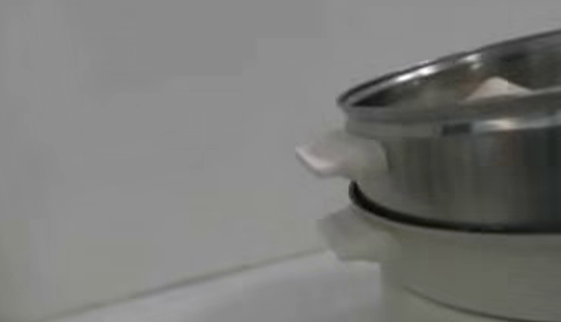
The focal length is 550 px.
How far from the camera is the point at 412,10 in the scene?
69.5 centimetres

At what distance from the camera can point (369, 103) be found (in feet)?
1.53

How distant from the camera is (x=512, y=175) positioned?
11.64 inches

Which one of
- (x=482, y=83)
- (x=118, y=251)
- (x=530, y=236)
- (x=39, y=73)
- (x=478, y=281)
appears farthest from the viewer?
(x=118, y=251)

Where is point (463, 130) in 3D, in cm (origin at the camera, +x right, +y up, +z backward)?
(9.3, 1.5, -30.2)

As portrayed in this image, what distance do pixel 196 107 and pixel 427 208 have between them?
39.1cm

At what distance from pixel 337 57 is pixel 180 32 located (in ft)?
0.63

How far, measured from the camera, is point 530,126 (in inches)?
11.20

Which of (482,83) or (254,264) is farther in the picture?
(254,264)

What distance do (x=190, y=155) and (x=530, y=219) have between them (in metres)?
0.45

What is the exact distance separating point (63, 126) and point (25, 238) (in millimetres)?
153

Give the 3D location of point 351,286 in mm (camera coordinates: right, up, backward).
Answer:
(75, -138, -607)

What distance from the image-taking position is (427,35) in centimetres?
70.4

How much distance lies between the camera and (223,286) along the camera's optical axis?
26.41 inches

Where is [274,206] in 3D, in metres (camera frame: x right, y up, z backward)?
(-0.010, -0.059, -0.706)

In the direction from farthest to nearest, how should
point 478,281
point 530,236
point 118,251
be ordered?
point 118,251 → point 478,281 → point 530,236

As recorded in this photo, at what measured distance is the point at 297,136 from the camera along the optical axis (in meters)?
0.70

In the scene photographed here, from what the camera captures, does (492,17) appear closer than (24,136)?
No

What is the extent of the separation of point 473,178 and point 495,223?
0.03 metres

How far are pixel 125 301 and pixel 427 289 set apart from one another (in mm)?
449

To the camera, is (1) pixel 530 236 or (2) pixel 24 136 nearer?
(1) pixel 530 236

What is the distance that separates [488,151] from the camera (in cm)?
29.8

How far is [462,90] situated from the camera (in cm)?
51.6
